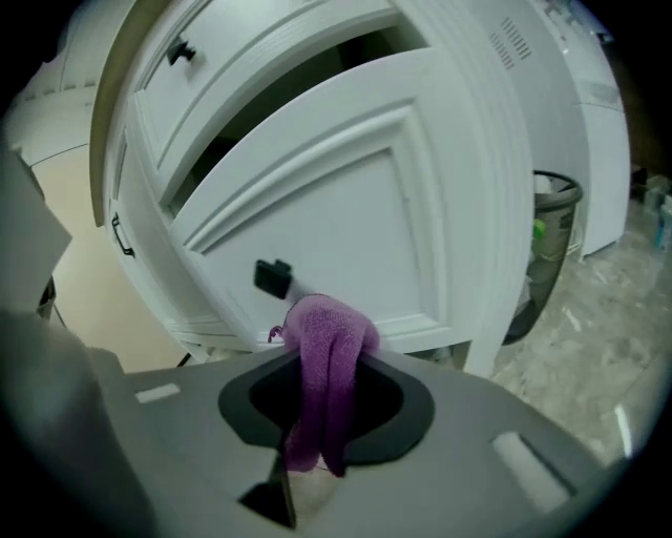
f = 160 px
Calculate the distance from the black knob at x=271, y=276 to point x=382, y=262.
1. 0.092 m
2. 0.056 m
Answer: 1
I'd like the distance from the camera to the black knob at x=271, y=276.
1. 0.131 m
2. 0.089 m
Answer: 1
Tell me if point x=424, y=227 is farther away than point x=382, y=262.
1. No
2. Yes
Answer: 1
Distance of point x=356, y=139 from the lens?
1. 0.072 m
2. 0.154 m
Answer: 1
Checking: how far is point x=390, y=213 from my camera right now?
1. 0.064 m
2. 0.093 m
Answer: 2
depth from camera for point x=323, y=230
1. 0.047 m
2. 0.109 m
3. 0.072 m
Answer: 2
How far away does point x=296, y=372 sit from the point where this was shot?
1. 0.020 m
2. 0.080 m
3. 0.040 m
Answer: 2
From this vantage point, how far off is point x=459, y=209?
1. 0.024 m
2. 0.052 m
3. 0.077 m
4. 0.036 m
Answer: 3
